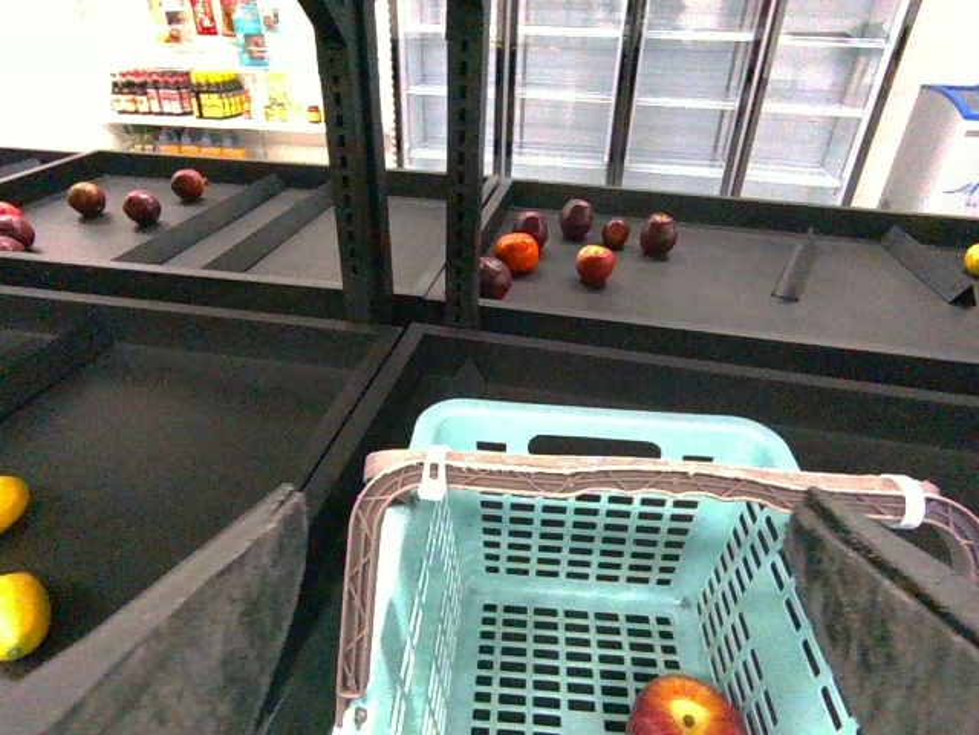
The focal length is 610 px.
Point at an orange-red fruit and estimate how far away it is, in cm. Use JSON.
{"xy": [517, 251], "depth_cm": 123.6}
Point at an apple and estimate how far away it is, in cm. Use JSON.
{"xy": [675, 705], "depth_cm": 42.2}
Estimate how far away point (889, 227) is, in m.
1.423
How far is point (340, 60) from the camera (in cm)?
70.7
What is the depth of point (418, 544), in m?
0.397
